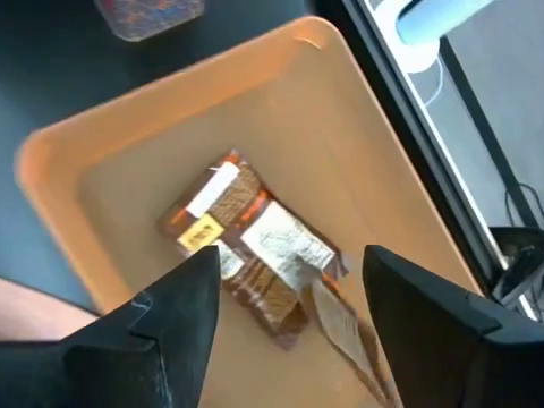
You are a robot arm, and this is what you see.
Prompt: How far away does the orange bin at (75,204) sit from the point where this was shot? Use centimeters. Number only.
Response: 21.9

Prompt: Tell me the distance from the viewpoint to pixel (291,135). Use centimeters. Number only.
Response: 27.0

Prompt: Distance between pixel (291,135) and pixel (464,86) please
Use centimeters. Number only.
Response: 156.3

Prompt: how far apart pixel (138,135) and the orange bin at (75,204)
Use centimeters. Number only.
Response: 5.6

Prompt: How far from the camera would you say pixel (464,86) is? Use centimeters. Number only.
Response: 154.1

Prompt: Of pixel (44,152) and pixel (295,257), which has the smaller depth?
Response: pixel (44,152)

